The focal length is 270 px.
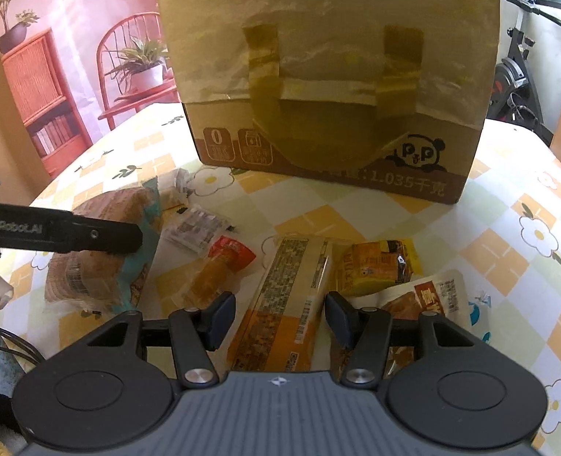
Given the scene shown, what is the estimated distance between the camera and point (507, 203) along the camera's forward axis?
0.219 m

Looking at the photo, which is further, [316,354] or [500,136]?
[500,136]

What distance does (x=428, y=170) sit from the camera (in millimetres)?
213

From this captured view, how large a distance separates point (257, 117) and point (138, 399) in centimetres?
22.7

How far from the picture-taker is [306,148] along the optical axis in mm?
231

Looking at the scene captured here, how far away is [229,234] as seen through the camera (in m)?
0.229

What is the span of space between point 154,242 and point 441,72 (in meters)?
0.240

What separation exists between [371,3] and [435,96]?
8.4 cm

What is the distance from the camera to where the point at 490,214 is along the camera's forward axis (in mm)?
211

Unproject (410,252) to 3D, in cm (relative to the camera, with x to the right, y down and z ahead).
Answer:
(9.4, 1.7, 18.2)

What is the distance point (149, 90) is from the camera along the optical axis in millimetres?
910

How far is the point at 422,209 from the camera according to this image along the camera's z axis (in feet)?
0.747

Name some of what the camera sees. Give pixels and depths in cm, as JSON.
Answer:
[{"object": "long yellow snack bar", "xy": [285, 298], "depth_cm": 14.9}]

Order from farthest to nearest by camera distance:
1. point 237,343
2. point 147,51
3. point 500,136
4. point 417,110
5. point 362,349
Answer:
point 147,51
point 500,136
point 417,110
point 237,343
point 362,349

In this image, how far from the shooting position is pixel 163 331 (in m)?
0.084

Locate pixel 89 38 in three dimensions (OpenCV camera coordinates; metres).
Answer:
(-0.681, -0.678, 0.614)

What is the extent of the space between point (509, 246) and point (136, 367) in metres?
0.274

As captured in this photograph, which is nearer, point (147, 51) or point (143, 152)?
point (143, 152)
